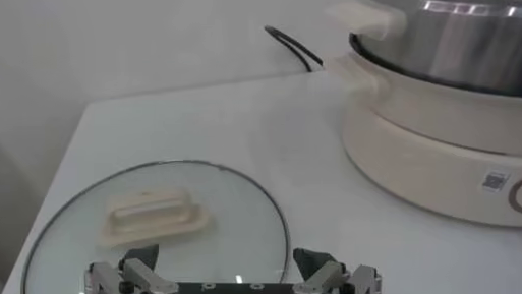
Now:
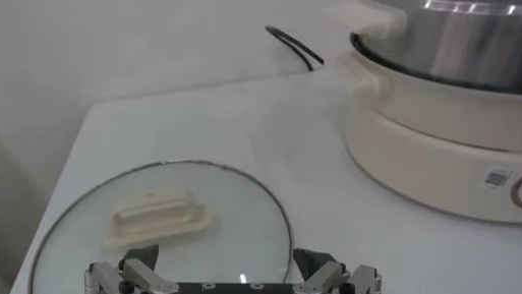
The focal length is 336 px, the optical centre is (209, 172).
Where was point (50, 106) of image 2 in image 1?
[46, 103]
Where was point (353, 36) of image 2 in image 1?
[352, 36]
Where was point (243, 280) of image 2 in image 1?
[239, 280]
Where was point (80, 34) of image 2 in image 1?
[78, 31]
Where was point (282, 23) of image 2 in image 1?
[281, 24]
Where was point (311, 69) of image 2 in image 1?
[310, 70]
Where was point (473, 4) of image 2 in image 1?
[473, 6]
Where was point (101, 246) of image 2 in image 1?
[96, 246]
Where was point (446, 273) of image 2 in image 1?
[443, 275]
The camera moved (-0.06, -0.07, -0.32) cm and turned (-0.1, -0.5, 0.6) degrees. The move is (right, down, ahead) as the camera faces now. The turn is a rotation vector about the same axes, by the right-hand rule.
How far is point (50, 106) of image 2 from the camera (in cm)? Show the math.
Match in image 1: (46, 103)
Lens distortion: small
Corrected for the turn = (46, 103) rotated by (0.1, 0.5, -0.6) degrees = (49, 104)
Disparity in y = 104 - 106 = -2 px, too small to triangulate
Estimated depth ≈ 65.3 cm
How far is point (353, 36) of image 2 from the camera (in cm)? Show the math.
Match in image 1: (352, 36)
Lens distortion: small
Corrected for the turn = (352, 36) rotated by (0.1, 0.5, -0.6) degrees = (354, 33)
Disparity in y = 33 - 36 = -3 px, too small to triangulate
Estimated depth ≈ 39.1 cm
